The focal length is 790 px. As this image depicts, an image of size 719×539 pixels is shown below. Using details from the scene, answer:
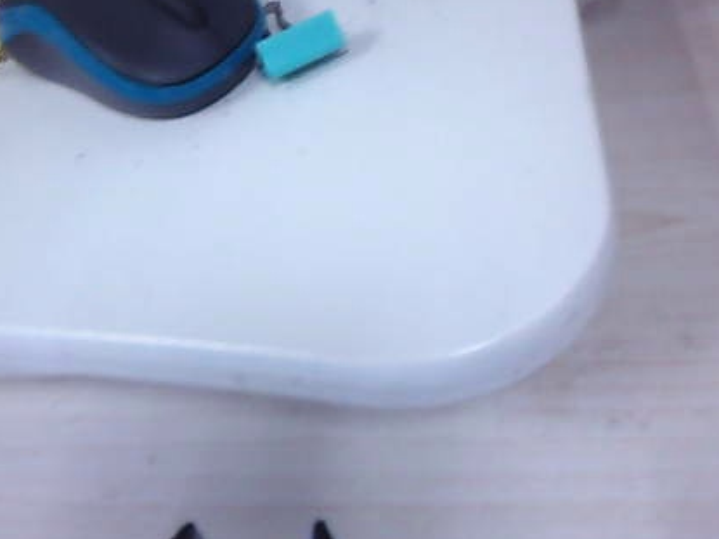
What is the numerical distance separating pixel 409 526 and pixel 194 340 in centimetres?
7.3

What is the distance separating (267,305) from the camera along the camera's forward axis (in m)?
0.184

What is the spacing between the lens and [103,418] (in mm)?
241

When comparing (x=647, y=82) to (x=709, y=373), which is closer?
(x=709, y=373)

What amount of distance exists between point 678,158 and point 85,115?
0.197 m

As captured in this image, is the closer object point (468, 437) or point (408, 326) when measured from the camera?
point (408, 326)

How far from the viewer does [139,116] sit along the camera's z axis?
0.240 meters

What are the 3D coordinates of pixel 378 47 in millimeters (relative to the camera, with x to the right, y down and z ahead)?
(6, -69, 243)

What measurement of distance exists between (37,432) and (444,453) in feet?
0.408

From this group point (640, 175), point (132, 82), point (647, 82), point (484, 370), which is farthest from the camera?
point (647, 82)

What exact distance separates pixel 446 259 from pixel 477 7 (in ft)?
0.341

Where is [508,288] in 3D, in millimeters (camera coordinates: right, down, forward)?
(33, 4, 174)

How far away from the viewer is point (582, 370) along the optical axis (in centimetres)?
22.3

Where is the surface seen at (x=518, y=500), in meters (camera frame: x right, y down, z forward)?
(0.040, 0.058, 0.203)

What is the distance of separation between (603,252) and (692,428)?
6.1cm

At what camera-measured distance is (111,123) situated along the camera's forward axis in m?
0.243

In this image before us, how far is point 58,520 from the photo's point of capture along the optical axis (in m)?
0.221

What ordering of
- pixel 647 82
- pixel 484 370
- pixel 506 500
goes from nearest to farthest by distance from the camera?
pixel 484 370 → pixel 506 500 → pixel 647 82

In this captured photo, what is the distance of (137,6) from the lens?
230 mm

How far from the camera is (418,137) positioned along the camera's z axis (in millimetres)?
212

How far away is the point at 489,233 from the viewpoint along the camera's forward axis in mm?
185

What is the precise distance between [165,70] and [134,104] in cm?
1.5

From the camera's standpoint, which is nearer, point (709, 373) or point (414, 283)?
point (414, 283)
